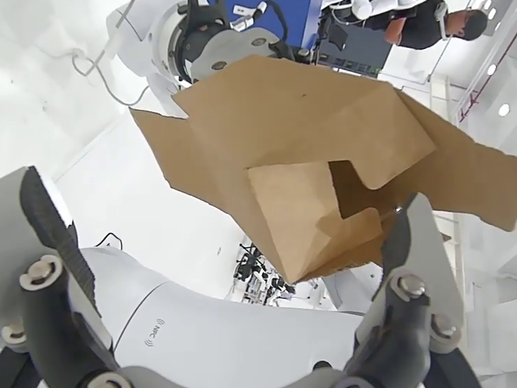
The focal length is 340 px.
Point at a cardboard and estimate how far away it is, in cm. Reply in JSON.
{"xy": [313, 157], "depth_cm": 13.7}
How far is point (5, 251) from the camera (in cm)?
8.1
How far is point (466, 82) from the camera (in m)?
6.657
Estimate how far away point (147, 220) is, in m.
2.448
